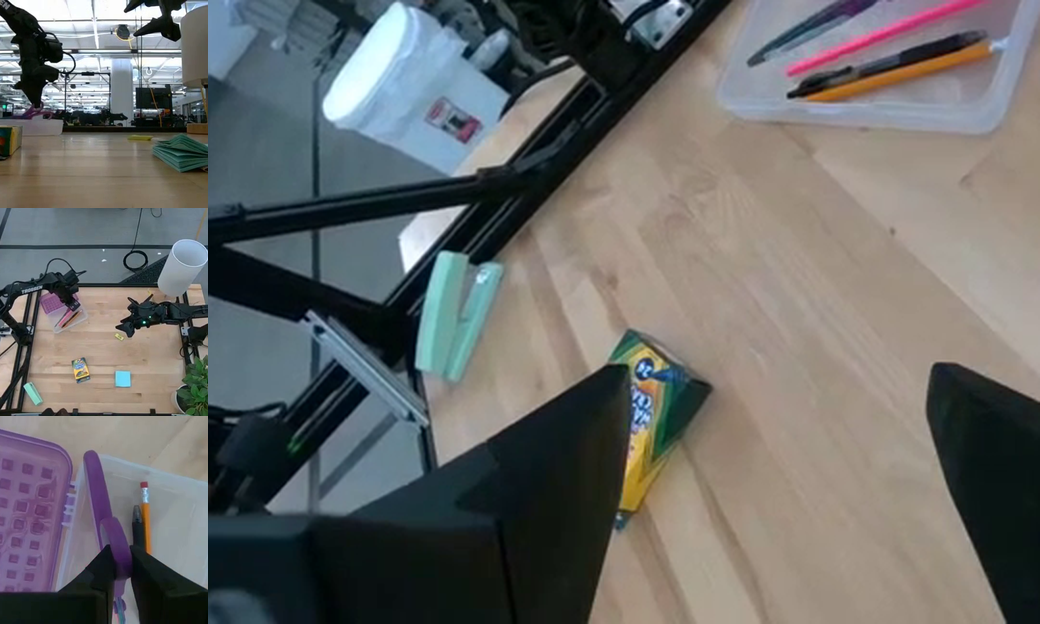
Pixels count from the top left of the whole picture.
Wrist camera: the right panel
In this camera frame, is the pink pen at pixel (897, 31) above or below where the gripper is pointing, i.e. should it move up or down?
The answer is up.
How much does the wrist need to advance for the fingertips to be even with the pink pen at pixel (897, 31) in m?
About 0.371m, forward only.
In which direction and by how much should the end effector translate sideways to align with the pink pen at pixel (897, 31) in m?
I'd say 0.114m right.
